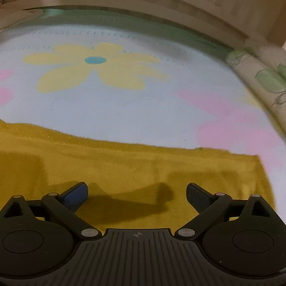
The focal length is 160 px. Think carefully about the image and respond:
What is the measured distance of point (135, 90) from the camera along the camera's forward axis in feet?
0.848

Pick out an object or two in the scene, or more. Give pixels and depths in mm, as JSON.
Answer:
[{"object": "mustard-yellow knit garment", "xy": [104, 167], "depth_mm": 162}]

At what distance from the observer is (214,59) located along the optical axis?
1.804 ft

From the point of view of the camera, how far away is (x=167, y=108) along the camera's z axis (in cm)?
25.1

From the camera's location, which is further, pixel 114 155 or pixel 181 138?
pixel 181 138

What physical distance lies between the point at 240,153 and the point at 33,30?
2.228 feet

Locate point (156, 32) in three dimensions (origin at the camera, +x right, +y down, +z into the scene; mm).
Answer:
(58, -456, 554)

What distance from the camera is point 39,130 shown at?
0.166 metres

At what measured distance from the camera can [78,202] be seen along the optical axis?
0.352ft

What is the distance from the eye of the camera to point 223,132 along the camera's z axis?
0.258 meters

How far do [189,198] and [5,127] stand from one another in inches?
8.85

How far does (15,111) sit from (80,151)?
122 mm

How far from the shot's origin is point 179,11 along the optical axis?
615mm

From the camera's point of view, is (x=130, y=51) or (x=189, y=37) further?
(x=189, y=37)

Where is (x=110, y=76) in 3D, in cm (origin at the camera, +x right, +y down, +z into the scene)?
(-5.7, -11.7, 26.7)

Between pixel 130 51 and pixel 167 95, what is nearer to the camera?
pixel 167 95

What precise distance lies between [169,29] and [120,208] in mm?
783

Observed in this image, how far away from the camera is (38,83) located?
0.215 m
